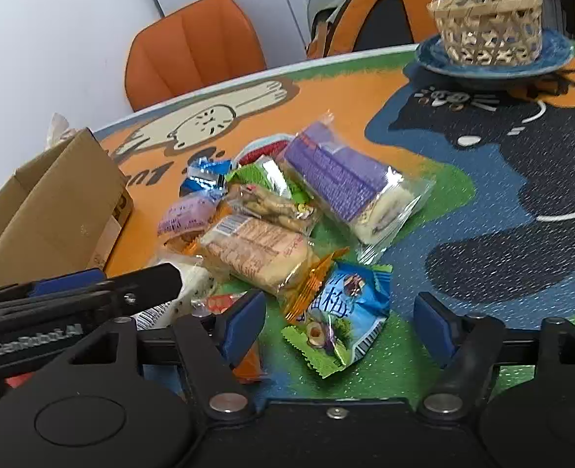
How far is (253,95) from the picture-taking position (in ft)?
1.579

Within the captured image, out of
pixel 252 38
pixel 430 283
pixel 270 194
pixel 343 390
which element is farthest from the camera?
pixel 252 38

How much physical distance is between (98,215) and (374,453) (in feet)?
1.032

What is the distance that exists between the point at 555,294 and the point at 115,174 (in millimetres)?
366

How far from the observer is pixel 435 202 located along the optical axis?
215 mm

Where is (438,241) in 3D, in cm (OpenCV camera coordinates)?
(8.4, 0.5, 19.3)

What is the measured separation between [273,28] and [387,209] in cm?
108.4

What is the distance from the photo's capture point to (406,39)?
0.611 meters

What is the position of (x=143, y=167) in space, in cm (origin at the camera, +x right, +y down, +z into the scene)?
(-19.2, -8.4, 45.0)

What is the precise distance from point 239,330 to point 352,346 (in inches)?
2.49

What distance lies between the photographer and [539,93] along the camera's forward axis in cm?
24.9

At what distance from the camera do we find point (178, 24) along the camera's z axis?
104.8 cm

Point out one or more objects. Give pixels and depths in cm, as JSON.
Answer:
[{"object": "cartoon-cat table mat", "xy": [546, 190], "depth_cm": 18.2}, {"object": "small purple pack", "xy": [184, 216], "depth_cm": 26.7}, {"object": "woven basket", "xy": [488, 25], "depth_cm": 23.1}, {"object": "purple cake pack", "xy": [351, 184], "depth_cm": 21.2}, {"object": "orange cracker pack", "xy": [257, 248], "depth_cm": 20.8}, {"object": "blue plate", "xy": [557, 54], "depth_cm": 23.2}]

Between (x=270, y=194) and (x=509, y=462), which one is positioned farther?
(x=270, y=194)

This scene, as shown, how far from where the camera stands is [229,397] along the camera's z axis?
62 mm

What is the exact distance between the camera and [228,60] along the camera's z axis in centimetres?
105.0

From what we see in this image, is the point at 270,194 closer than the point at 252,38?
Yes

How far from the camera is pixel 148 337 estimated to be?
0.091 metres
